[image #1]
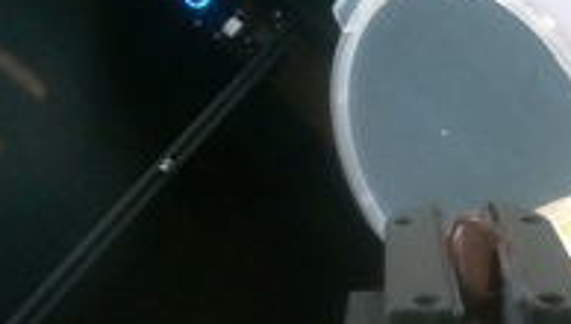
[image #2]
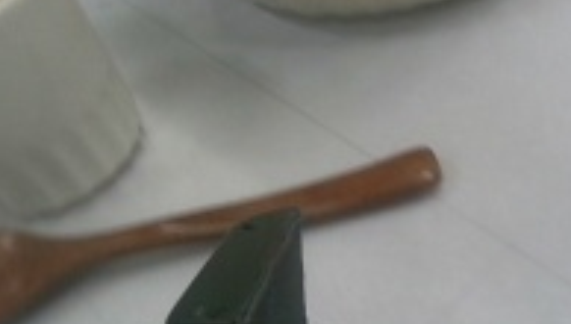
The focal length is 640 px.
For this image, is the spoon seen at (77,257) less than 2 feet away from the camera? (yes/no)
Yes

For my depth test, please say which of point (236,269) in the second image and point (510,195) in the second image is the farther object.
Point (510,195) in the second image

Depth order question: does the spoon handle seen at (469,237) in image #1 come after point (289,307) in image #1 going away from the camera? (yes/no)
No

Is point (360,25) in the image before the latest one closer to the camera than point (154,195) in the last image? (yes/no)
No

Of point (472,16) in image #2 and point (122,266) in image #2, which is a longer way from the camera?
Point (472,16) in image #2

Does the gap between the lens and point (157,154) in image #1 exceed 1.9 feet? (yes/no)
Yes

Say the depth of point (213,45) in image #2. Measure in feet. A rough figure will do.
About 1 foot

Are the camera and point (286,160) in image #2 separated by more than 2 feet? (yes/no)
No

